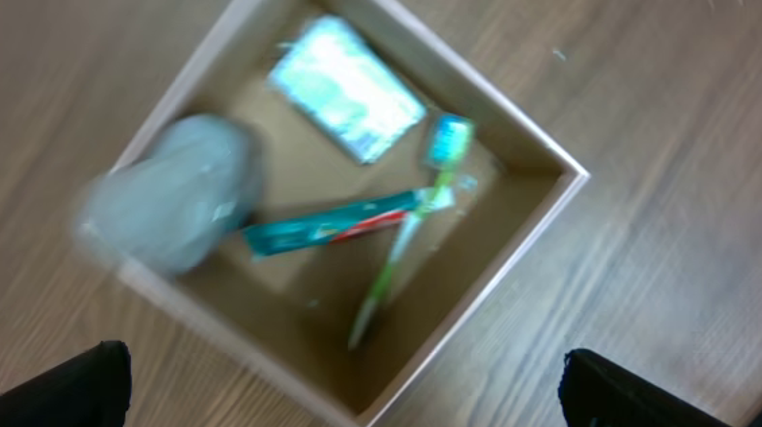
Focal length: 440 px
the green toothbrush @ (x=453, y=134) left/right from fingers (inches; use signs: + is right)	2.6
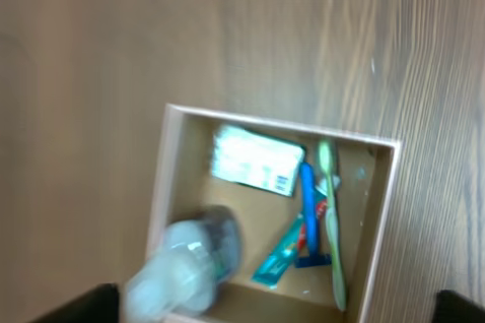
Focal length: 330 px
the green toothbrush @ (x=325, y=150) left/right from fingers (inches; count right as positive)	1.8
